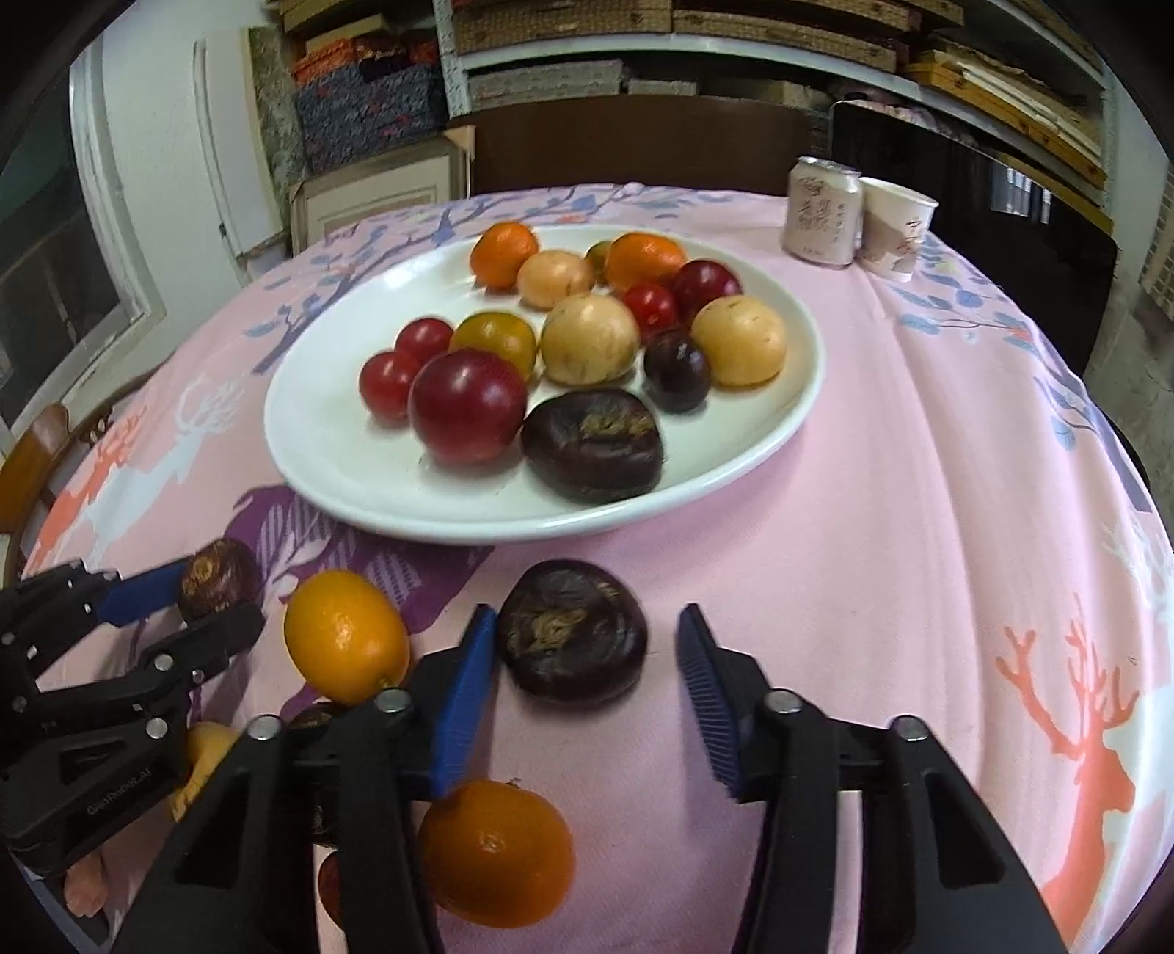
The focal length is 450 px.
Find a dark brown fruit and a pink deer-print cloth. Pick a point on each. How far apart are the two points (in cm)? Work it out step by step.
Dark brown fruit: pixel (572, 630), depth ≈ 10.9 cm
Pink deer-print cloth: pixel (955, 548), depth ≈ 13.0 cm
Difference across the image ≈ 14.4 cm
Depth difference = 13.0 − 10.9 = 2.1 cm
Total distance = √(difference across the image² + depth difference²) = √(14.4² + 2.1²) = 14.6 cm
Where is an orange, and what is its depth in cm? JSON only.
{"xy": [348, 643], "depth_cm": 10.1}
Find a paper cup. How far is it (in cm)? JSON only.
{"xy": [899, 213], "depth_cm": 24.5}
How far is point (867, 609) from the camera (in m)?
0.12
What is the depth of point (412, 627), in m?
0.13
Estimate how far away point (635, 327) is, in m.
0.18
